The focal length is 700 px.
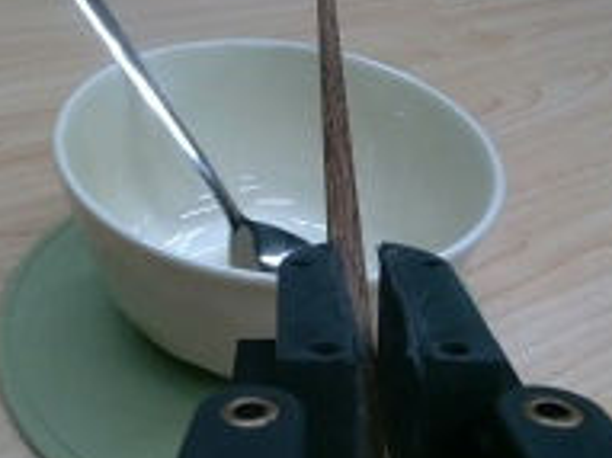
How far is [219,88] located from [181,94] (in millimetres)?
14

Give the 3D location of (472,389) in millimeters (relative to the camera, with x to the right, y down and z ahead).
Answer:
(18, 18, 76)

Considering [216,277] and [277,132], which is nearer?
[216,277]

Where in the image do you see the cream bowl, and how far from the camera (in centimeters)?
[283, 177], 25.1 centimeters

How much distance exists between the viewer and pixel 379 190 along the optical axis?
0.239 meters

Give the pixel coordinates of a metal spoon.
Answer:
(139, 75)

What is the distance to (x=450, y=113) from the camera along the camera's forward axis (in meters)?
0.217

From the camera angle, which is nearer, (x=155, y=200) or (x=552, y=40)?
(x=155, y=200)

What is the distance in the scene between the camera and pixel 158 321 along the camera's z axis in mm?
171

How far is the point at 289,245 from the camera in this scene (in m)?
0.214

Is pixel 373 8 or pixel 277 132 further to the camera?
pixel 373 8

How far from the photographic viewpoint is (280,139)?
0.247 m

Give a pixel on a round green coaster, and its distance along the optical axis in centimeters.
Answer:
[65,376], 19.7 centimeters

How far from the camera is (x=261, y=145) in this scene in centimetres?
24.7

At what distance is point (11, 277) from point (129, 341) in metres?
0.049

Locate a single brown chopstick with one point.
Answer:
(338, 136)

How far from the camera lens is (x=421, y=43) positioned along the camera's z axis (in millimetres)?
433

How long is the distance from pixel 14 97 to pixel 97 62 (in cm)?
5.3

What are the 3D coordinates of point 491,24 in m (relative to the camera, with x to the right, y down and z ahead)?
(0.124, -0.136, 0.475)

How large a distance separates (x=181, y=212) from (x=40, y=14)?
22.0 cm

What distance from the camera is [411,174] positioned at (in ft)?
0.751
